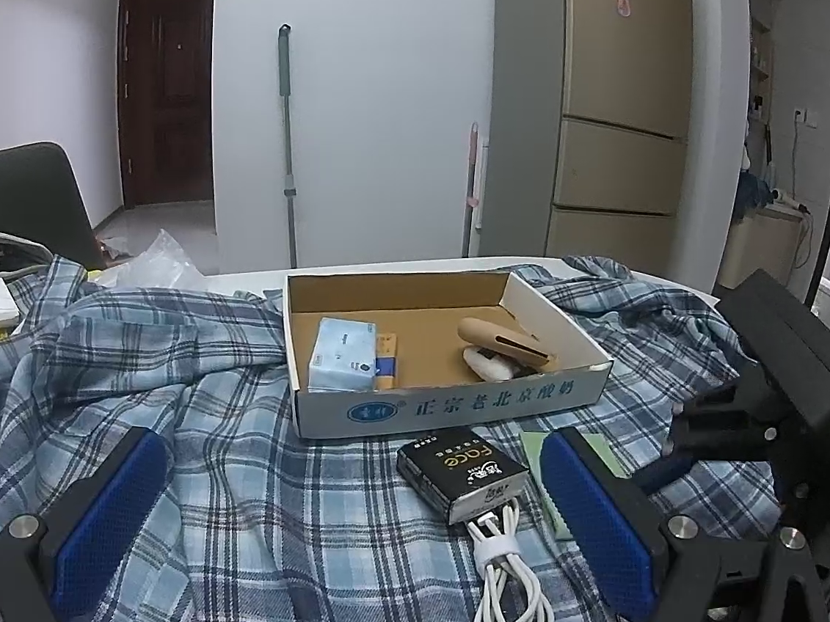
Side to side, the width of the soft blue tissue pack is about 4.3 cm.
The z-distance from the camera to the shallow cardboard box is 28.2 cm.
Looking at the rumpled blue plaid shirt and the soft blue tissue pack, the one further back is the soft blue tissue pack.
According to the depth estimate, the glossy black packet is 22.5 cm from the camera.
